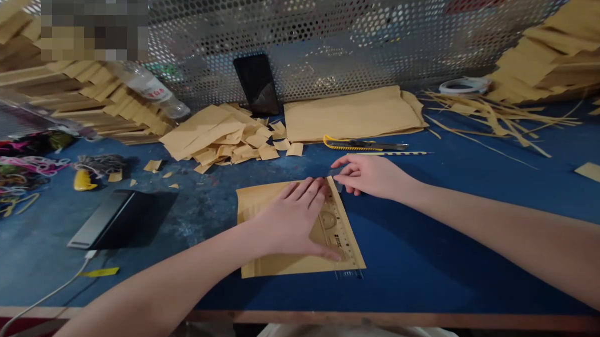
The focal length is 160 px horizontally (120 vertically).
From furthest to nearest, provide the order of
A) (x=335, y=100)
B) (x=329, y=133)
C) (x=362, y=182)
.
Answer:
(x=335, y=100), (x=329, y=133), (x=362, y=182)

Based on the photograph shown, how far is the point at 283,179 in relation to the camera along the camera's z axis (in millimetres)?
321

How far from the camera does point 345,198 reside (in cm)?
28.2

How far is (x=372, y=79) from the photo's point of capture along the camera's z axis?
447 mm

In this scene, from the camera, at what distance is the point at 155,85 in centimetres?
33.2

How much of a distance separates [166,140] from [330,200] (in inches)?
16.60

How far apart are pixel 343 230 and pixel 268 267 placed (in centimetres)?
13.6

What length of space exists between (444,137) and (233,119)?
1.565 ft

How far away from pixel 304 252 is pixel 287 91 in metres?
0.498

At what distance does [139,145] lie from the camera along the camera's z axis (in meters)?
0.425

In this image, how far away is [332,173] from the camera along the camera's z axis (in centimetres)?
31.0

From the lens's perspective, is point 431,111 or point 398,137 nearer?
point 398,137

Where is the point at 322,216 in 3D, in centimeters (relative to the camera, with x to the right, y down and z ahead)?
(3.7, 10.7, 26.8)

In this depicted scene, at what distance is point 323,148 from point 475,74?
475mm

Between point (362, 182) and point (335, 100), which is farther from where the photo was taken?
point (335, 100)

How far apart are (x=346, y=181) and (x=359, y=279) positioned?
0.178 m

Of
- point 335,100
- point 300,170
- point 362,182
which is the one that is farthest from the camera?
point 335,100

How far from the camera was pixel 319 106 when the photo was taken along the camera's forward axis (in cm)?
44.6

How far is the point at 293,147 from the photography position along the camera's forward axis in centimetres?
36.1

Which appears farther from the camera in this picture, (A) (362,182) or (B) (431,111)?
(B) (431,111)

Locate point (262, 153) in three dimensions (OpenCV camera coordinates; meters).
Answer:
(-0.085, -0.046, 0.358)

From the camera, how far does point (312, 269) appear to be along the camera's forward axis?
0.219 meters

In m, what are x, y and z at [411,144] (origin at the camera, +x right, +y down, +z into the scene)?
(0.228, -0.065, 0.351)
